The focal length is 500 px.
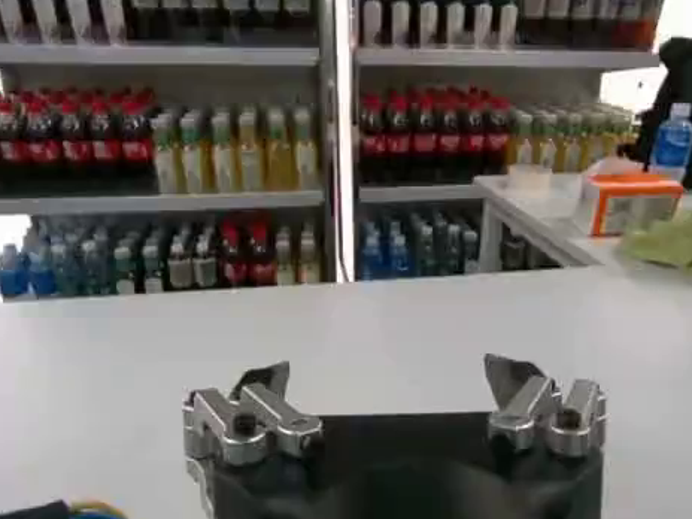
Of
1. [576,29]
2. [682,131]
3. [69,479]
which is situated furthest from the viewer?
[576,29]

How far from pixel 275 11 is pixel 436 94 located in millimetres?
521

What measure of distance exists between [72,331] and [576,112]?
1.417 meters

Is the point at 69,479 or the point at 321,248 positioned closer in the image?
the point at 69,479

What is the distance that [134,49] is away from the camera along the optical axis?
1208 mm

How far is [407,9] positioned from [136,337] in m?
1.096

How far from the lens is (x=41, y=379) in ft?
1.507

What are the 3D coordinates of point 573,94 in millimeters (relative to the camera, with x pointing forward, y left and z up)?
(1688, -802, 580)

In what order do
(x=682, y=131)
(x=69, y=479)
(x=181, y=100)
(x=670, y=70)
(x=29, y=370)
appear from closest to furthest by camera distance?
1. (x=69, y=479)
2. (x=29, y=370)
3. (x=682, y=131)
4. (x=670, y=70)
5. (x=181, y=100)

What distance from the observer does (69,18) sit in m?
1.215

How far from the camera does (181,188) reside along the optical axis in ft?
4.372

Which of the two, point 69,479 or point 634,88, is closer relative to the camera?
point 69,479

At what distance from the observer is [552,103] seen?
1.666m

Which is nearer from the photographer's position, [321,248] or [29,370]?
[29,370]

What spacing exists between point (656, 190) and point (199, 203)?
105.1 cm

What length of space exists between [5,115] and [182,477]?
1261 mm

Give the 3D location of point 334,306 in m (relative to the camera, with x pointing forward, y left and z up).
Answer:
(0.580, 0.012, -0.055)

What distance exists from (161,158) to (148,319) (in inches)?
33.40

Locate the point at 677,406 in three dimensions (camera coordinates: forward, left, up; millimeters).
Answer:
(401, -285, -126)

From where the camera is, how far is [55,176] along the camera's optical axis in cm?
130.7

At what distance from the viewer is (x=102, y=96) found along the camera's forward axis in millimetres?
1410

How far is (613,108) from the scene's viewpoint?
1471 mm

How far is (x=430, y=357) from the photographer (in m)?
0.480
